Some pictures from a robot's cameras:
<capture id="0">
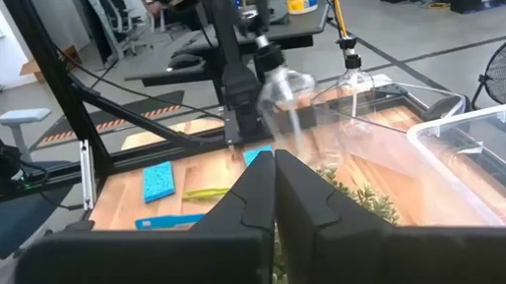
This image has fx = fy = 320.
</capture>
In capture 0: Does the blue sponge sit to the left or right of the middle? left
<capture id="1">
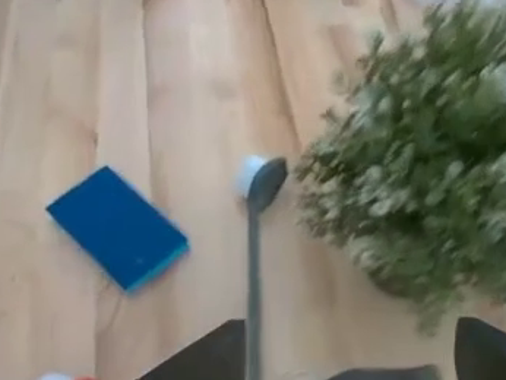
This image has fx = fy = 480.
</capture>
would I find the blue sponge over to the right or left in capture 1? left
